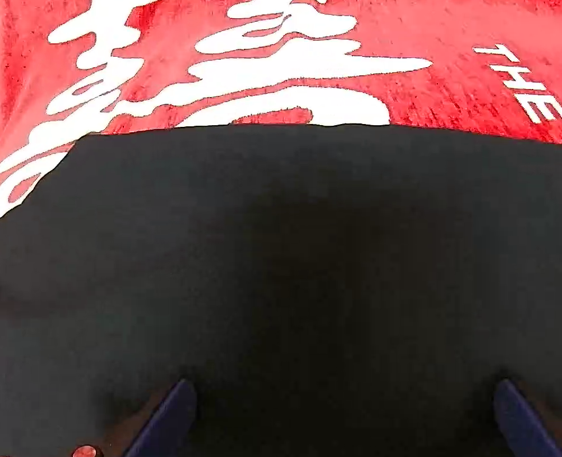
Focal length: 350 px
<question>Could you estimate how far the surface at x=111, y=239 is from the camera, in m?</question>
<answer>0.134</answer>
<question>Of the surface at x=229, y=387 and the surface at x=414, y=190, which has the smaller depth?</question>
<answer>surface at x=229, y=387</answer>
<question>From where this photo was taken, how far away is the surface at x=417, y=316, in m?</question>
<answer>0.101</answer>
